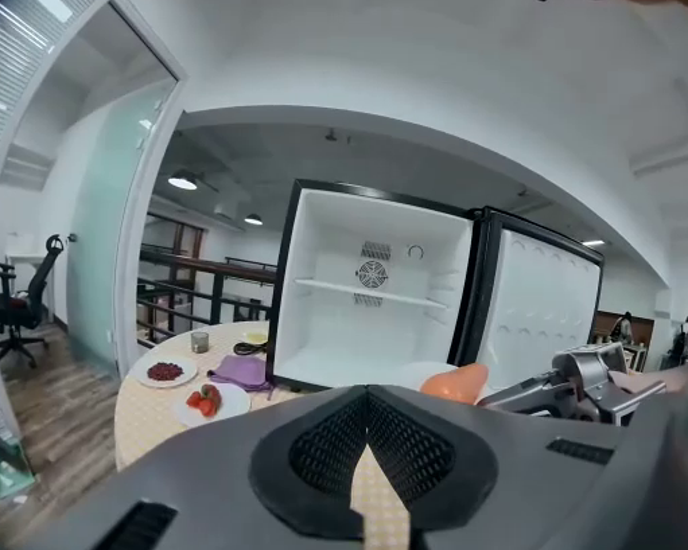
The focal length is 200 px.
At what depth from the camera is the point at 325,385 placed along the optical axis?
387mm

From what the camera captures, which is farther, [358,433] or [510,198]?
[510,198]

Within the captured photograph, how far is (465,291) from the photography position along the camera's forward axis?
0.35 m

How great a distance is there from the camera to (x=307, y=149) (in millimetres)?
2686

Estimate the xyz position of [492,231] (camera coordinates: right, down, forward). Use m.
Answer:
(0.262, -0.081, 0.305)

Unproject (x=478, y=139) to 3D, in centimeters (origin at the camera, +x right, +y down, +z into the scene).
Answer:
(86.3, -92.8, 104.1)

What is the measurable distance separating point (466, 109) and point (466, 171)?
160.9cm

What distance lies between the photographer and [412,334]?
556 mm

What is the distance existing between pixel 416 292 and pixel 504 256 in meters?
0.27

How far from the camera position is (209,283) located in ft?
14.35

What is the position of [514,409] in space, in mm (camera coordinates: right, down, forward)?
(170, 137, 138)

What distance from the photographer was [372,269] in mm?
559

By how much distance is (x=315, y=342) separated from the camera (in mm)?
578

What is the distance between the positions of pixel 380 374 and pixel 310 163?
10.707 ft

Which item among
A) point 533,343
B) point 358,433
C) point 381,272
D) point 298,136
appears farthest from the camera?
point 298,136

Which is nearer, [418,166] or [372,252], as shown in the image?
[372,252]

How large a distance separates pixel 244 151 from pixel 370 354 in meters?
3.52

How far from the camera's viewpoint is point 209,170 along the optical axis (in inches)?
130.68

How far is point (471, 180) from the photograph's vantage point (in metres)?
2.50

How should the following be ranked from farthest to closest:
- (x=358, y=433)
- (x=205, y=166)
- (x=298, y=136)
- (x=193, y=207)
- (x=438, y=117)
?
(x=193, y=207) → (x=205, y=166) → (x=298, y=136) → (x=438, y=117) → (x=358, y=433)

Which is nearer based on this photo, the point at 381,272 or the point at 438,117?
the point at 381,272

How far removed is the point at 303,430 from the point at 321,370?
0.42 metres

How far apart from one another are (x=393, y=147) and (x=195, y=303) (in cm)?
509.7
